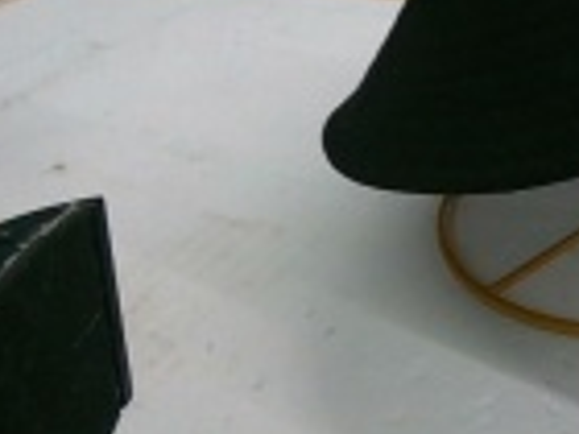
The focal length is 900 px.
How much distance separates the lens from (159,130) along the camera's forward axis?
51.1 cm

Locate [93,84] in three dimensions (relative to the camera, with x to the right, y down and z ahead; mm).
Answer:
(-119, -84, 590)

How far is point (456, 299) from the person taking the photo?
1.064 ft

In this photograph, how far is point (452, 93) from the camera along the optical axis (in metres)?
0.22

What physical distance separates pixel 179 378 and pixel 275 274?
0.198 feet

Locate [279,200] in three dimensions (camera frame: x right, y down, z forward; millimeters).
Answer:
(-3, -8, 414)

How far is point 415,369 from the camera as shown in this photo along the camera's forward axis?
300mm

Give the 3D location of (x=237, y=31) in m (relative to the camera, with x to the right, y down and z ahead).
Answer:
(-0.032, -0.126, 0.617)

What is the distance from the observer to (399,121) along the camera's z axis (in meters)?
0.24

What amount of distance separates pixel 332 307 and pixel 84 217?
256 millimetres

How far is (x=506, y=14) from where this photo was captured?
211 mm

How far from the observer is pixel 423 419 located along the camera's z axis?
28.0 centimetres

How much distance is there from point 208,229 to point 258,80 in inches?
6.09

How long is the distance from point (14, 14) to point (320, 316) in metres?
0.53

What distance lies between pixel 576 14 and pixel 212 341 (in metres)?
0.20

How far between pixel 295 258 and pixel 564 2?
0.643 feet

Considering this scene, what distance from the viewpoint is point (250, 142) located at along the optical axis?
472mm

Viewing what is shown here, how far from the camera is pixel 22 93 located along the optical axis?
602 millimetres
